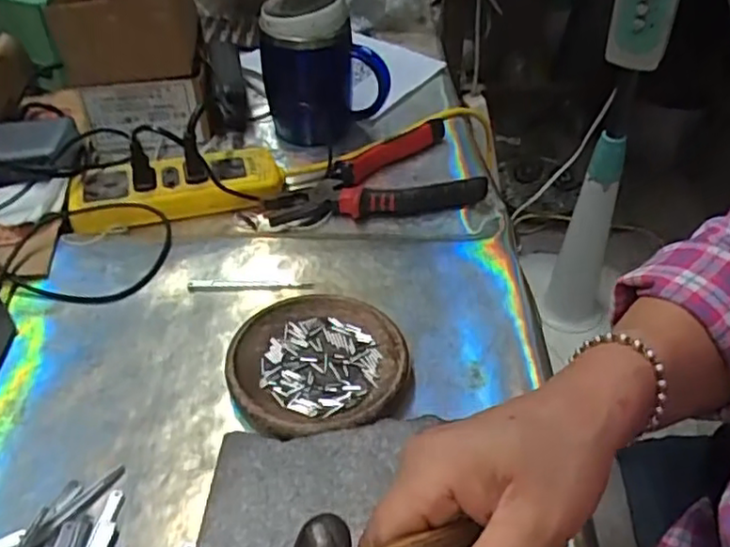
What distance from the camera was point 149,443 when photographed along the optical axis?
405 millimetres

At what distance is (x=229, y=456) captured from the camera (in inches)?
13.17

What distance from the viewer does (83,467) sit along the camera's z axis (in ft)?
1.271

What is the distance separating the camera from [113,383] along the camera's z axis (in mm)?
439

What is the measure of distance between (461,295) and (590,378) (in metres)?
0.201

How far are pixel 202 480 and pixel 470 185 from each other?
335 mm

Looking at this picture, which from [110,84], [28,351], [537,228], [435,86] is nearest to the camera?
[28,351]

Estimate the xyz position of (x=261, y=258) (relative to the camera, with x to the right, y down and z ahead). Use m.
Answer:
(-0.080, -0.011, 0.513)

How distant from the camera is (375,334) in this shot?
17.57 inches

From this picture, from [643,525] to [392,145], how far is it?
0.387 meters

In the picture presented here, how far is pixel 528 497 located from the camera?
245 millimetres

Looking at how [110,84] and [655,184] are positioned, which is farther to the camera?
[655,184]

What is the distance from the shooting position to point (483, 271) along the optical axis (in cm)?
50.2

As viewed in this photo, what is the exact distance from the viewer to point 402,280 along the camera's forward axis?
0.500 meters

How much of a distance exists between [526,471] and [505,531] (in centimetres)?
2.3

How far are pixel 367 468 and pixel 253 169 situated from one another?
334mm

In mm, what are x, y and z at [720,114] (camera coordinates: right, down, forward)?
(838, -376, 1516)

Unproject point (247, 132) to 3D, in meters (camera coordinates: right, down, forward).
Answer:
(-0.116, -0.140, 0.657)

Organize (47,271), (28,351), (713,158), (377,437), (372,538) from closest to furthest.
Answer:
(372,538) → (377,437) → (28,351) → (47,271) → (713,158)

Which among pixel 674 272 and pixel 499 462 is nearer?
pixel 499 462

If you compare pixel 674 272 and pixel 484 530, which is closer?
pixel 484 530

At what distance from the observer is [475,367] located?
0.440 meters

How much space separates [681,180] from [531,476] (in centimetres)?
145.2
